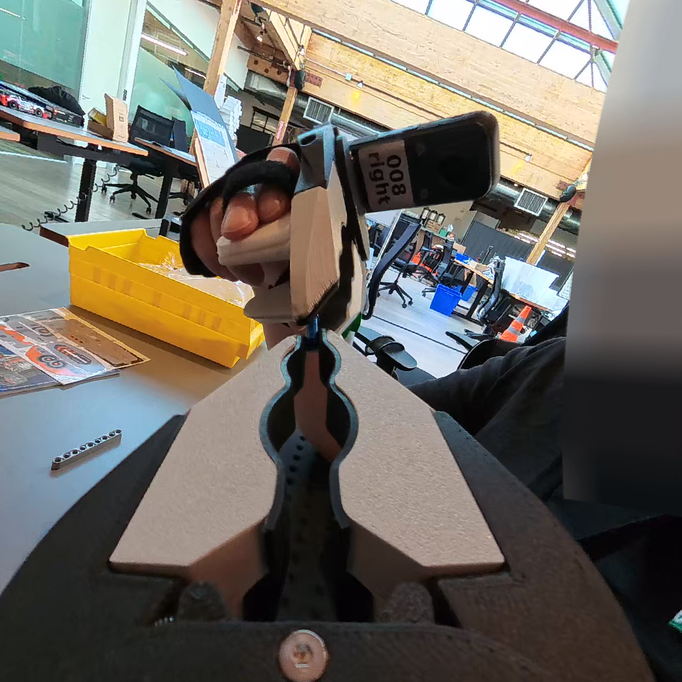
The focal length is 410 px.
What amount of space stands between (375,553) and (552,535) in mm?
30

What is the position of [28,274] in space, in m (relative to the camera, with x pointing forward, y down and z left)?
(0.635, -0.105, 0.505)

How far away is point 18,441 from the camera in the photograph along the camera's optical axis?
0.338 metres

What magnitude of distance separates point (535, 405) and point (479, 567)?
34.0 cm

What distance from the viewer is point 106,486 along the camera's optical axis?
2.88 inches

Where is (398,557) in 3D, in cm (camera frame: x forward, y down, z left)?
(6.3, 3.5, -0.9)

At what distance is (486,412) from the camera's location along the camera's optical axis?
0.416 m

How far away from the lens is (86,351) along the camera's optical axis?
50.1cm

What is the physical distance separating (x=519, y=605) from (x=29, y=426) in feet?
1.446

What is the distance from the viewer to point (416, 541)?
6.6 centimetres

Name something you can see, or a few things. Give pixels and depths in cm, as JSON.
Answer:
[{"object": "grey beam", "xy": [86, 450], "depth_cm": 35.3}, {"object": "sticker sheet", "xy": [56, 344], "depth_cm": 48.8}, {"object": "yellow bin", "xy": [156, 292], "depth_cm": 57.8}, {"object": "grey table", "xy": [3, 507], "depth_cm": 28.0}]

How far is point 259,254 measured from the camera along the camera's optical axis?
183 mm

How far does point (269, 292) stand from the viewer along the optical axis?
22.2 cm

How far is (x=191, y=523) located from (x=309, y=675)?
0.100 ft

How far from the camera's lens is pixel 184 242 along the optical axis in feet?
0.794
